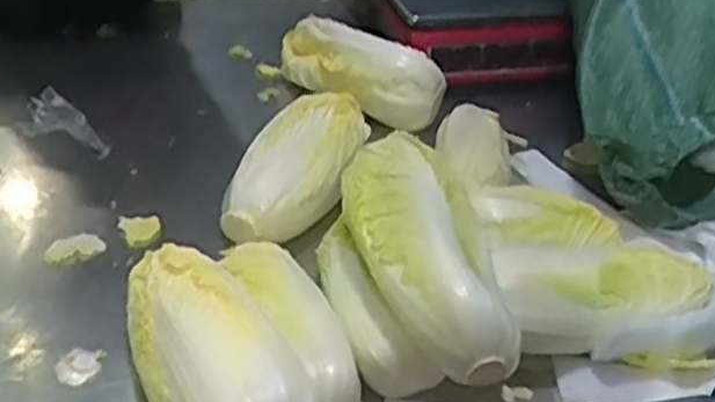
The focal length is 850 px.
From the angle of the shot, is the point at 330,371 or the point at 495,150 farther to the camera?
the point at 495,150

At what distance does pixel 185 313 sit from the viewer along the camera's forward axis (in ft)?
2.130

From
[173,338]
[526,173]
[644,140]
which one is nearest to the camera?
[173,338]

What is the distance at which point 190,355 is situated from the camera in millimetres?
628

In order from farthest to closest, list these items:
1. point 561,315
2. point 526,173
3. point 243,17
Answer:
1. point 243,17
2. point 526,173
3. point 561,315

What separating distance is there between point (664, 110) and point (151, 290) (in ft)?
1.841

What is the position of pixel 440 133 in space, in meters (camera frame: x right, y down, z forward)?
(0.098, -0.079, 1.003)

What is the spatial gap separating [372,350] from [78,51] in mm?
721

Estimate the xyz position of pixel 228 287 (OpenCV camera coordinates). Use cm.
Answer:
(-10.2, 6.9, 67.5)

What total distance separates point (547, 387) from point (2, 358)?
46.3cm

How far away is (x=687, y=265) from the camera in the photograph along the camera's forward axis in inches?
31.45

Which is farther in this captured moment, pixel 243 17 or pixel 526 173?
pixel 243 17

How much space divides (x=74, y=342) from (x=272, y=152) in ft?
0.869

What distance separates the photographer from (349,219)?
733 millimetres

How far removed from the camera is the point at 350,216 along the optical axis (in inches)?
28.80

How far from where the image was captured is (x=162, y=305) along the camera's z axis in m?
0.667

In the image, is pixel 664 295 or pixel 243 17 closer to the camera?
pixel 664 295

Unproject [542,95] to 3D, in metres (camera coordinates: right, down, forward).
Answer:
(0.242, -0.137, 1.112)

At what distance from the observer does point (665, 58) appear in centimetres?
90.4

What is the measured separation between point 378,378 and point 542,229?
251 millimetres

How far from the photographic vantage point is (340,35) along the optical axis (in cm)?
106.9

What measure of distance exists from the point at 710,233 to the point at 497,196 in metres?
0.228

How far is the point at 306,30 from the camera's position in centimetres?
109.9
